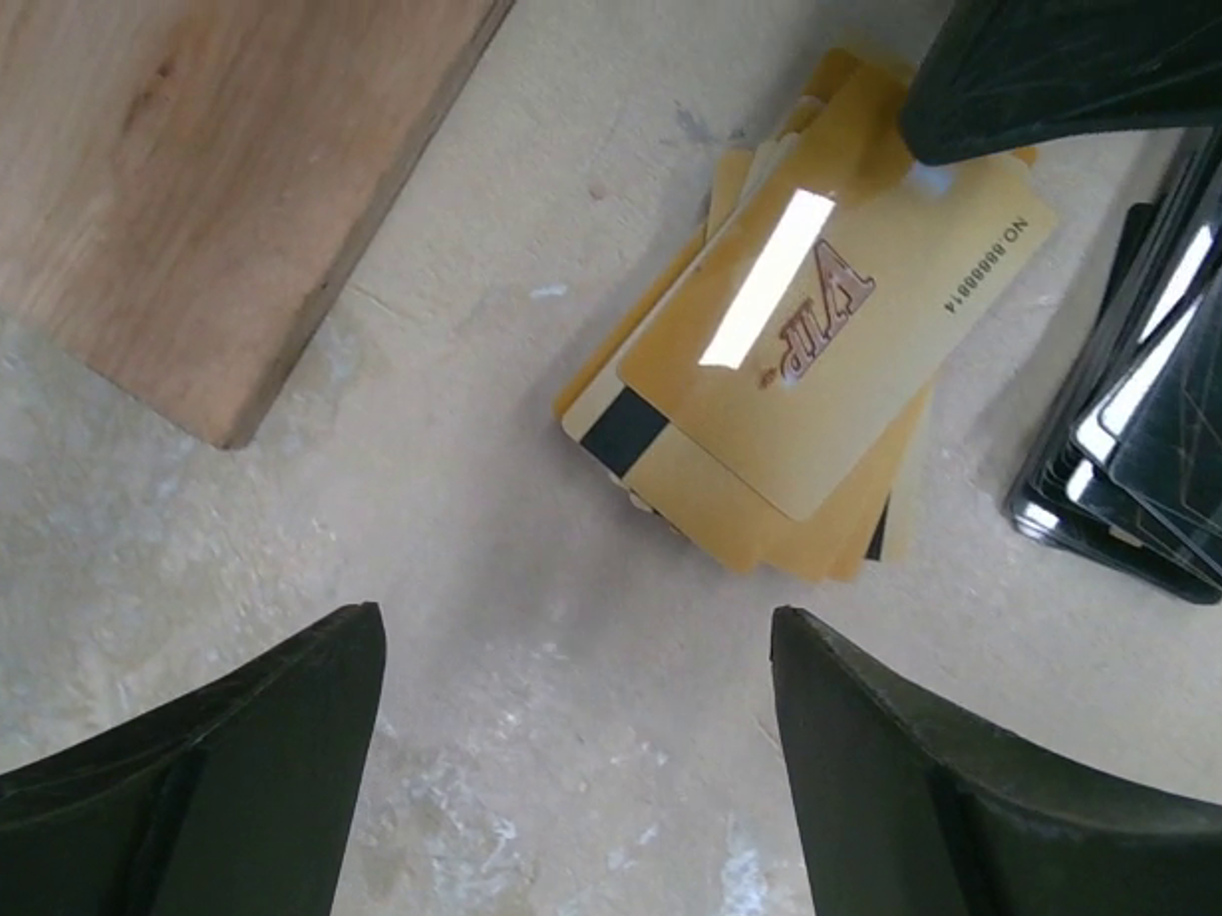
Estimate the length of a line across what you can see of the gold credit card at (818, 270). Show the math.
Real size ≈ 5.4 cm
Opposite edges: (743, 207), (934, 368)
Size in the image = √((934 − 743)² + (368 − 207)²) = 250 px
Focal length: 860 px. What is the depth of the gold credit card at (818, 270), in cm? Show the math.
Distance from the camera = focal length × real size ÷ size in the image = 860 × 5.4 ÷ 250 = 18.6 cm
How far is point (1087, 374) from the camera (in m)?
0.197
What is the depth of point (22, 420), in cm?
22.5
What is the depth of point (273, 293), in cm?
20.5
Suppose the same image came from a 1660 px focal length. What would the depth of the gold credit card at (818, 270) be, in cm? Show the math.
Distance from the camera = focal length × real size ÷ size in the image = 1660 × 5.4 ÷ 250 = 35.9 cm
